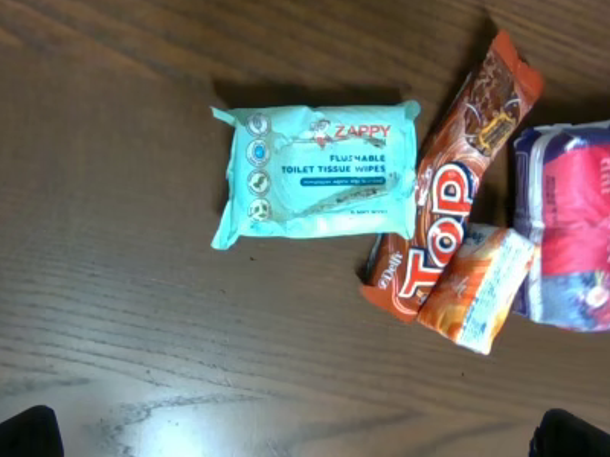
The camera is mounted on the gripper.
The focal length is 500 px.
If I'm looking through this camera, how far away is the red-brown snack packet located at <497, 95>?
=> 291 millimeters
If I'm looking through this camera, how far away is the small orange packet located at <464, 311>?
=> 289 millimeters
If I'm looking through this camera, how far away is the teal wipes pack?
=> 275 millimeters
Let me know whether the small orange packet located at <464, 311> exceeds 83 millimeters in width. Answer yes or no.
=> no
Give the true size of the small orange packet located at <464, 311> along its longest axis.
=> 72 millimeters
